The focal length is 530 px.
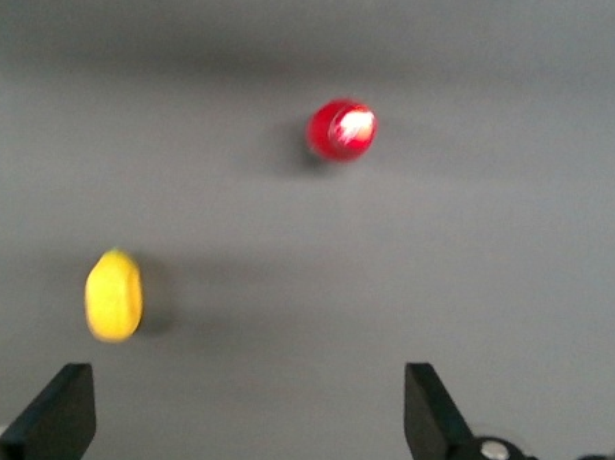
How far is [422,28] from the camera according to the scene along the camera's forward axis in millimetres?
520

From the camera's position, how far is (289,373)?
1.860 ft

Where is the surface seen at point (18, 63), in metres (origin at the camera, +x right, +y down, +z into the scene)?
(-0.290, -0.166, 0.499)

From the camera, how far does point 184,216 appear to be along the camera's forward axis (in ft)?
1.75

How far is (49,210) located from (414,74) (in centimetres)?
39.5

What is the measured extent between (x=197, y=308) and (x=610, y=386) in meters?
0.45

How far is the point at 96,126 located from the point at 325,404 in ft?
1.23

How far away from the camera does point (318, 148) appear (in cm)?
41.7

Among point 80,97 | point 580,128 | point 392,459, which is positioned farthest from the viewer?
point 392,459

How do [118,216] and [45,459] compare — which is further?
[118,216]

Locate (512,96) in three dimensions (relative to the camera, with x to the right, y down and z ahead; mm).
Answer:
(207, -136, 537)

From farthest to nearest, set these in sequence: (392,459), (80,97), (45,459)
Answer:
(392,459) > (80,97) > (45,459)

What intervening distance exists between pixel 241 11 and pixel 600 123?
382 mm

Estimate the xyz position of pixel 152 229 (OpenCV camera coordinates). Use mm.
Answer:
(-159, -1, 534)

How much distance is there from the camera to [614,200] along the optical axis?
561 mm

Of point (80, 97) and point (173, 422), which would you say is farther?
point (173, 422)

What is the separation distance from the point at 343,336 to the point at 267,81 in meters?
0.27

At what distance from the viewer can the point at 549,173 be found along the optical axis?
552 mm

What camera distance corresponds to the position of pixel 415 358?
573mm

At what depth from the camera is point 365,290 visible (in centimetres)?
55.8

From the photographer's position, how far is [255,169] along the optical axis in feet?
1.74

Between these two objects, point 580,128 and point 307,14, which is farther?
point 580,128

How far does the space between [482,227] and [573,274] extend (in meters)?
0.11
